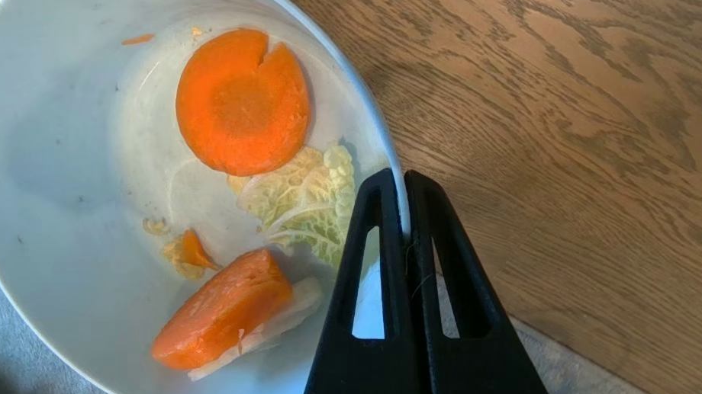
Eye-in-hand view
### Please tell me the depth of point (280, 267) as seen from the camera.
Estimated at 15.7 cm.

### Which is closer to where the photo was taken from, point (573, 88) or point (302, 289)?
Point (302, 289), it seems.

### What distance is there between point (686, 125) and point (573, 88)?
Close to 12.3 cm.

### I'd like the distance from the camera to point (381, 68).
Looks like 52.9 cm.

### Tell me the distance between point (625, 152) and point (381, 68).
roughly 27.7 cm

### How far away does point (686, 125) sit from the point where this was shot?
Roughly 49.6 cm from the viewpoint.

